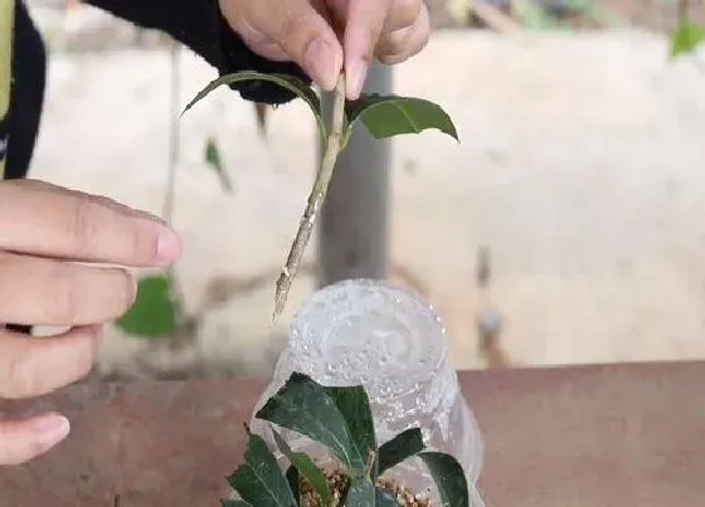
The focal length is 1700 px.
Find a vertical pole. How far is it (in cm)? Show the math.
Location: (356, 201)
Endpoints: (346, 277), (377, 63)
Apparent span = sqrt((377 - 346)^2 + (277 - 63)^2) = 216 px
True span ≈ 14.1 cm
Distance = focal length * true span / apparent span = 1700 * 14.1 / 216 = 111.0 cm
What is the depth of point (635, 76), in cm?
160.7
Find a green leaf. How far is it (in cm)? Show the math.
Location: (268, 78)
Endpoints: (210, 82), (320, 101)
Apparent span = sqrt((320 - 210)^2 + (101 - 82)^2) = 112 px
True span ≈ 4.1 cm
Distance = focal length * true span / apparent span = 1700 * 4.1 / 112 = 62.2 cm
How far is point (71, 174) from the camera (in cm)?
148.3
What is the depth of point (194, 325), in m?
1.359
